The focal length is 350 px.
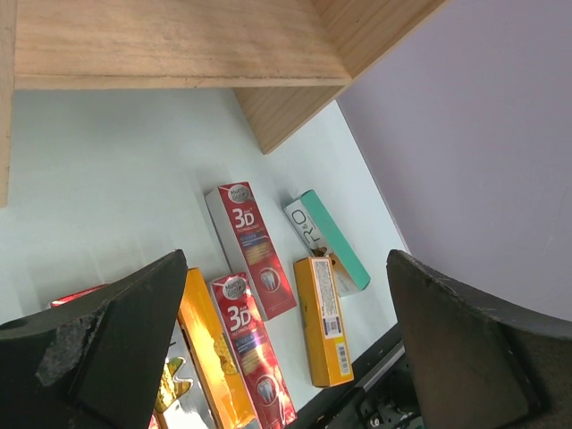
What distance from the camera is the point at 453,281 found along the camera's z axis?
0.11 m

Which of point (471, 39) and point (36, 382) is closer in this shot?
point (36, 382)

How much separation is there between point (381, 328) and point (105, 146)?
54.5 cm

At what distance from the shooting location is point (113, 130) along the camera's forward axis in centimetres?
46.0

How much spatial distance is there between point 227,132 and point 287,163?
12.6 centimetres

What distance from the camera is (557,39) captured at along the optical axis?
1.941 feet

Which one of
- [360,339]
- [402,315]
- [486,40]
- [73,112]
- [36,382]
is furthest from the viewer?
[486,40]

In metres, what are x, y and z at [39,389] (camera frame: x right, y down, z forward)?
(-0.046, 0.032, 0.064)

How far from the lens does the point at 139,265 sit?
0.42m

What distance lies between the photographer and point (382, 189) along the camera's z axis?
881 millimetres

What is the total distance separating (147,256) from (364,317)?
39.4cm

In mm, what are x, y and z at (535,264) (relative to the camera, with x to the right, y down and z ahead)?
(494, 94, 692)

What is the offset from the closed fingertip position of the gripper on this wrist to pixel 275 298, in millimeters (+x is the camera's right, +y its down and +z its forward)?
(-16, 93, 329)

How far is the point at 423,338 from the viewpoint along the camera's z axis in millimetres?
110

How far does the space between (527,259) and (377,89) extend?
19.43 inches

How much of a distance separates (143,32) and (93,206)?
223 millimetres

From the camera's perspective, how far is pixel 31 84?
0.700 feet

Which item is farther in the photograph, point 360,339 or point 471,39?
point 471,39

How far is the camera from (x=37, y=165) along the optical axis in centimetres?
38.9

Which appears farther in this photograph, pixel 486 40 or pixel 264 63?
pixel 486 40

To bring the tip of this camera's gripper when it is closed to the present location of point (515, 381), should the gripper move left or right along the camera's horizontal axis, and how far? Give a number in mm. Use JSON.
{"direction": "right", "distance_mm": 45}

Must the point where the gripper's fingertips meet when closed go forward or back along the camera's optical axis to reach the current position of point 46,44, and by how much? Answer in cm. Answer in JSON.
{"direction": "forward", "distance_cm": 7.4}

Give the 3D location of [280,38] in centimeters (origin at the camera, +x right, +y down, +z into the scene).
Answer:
(-1.0, -20.2, 39.4)

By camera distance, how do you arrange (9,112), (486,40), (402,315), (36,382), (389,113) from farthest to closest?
1. (389,113)
2. (486,40)
3. (9,112)
4. (402,315)
5. (36,382)

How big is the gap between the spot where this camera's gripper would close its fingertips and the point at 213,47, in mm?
253

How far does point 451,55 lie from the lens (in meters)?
0.71

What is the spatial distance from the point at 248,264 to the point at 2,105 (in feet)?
1.03
